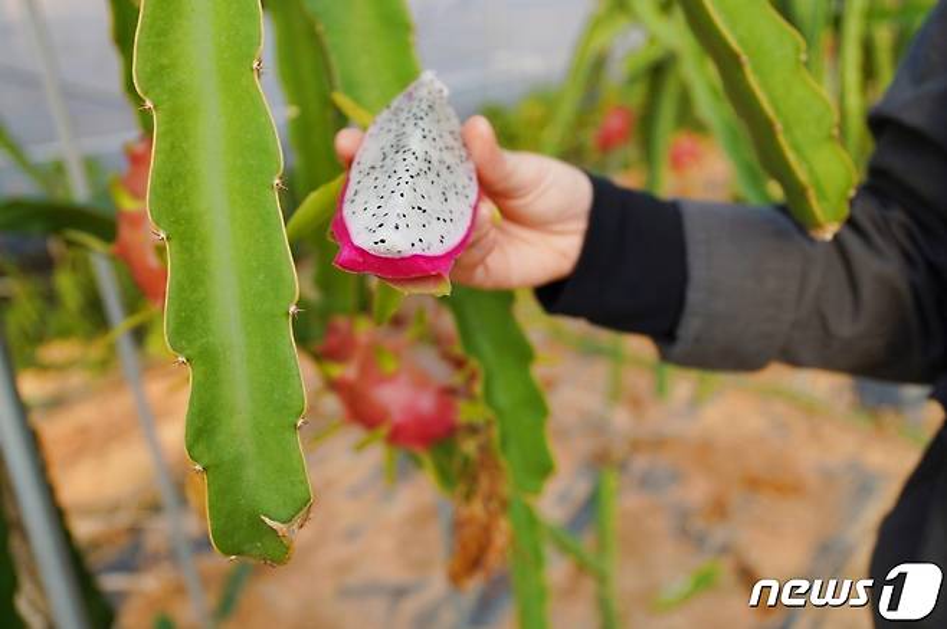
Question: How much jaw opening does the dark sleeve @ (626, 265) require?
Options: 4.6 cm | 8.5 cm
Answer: 8.5 cm

